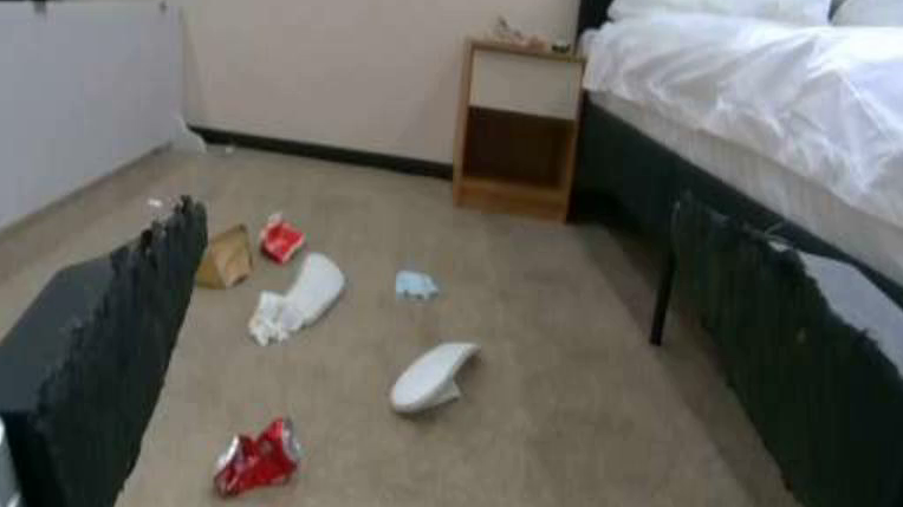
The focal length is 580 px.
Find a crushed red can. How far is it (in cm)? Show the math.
Location: (264, 461)
Opposite edges: (215, 472), (298, 444)
Size in the image = sqrt((298 - 215)^2 + (472 - 444)^2) = 88 px
Physical size: about 11.5 cm
Distance = focal length * physical size / size in the image = 580 * 11.5 / 88 = 75.8 cm
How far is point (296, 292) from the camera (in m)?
1.241
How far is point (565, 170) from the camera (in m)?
2.034
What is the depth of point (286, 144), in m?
2.362
